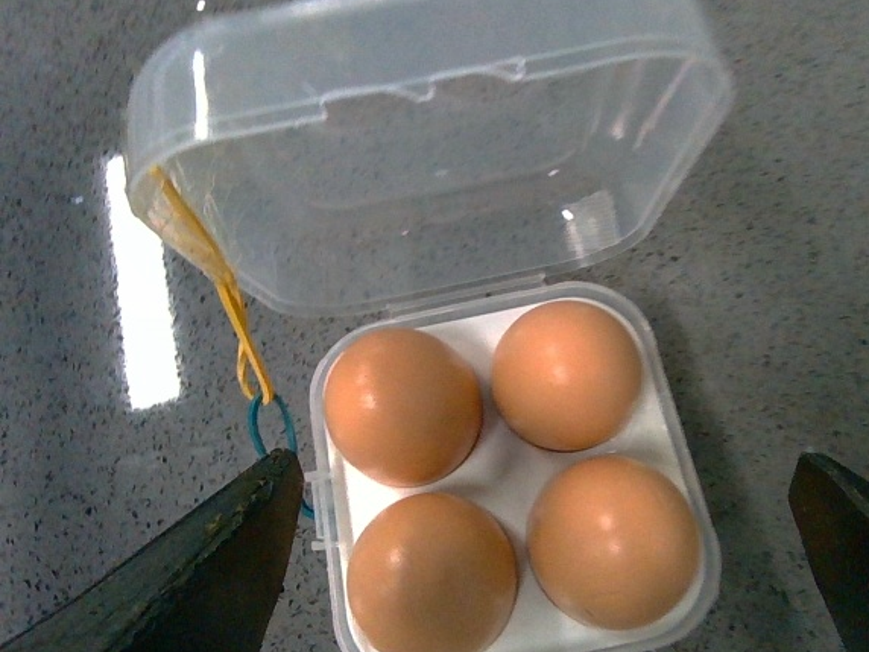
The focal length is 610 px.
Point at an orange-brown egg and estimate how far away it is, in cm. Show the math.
Pixel: (404, 401)
Edge pixels: (346, 349), (459, 463)
Apparent size = √((459 - 346)² + (463 - 349)²) = 161 px
Real size ≈ 4.2 cm
Distance = focal length · real size / apparent size = 610 · 4.2 / 161 = 15.9 cm
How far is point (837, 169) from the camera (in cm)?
23.2
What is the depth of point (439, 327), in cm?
17.7
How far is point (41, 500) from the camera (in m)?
0.200
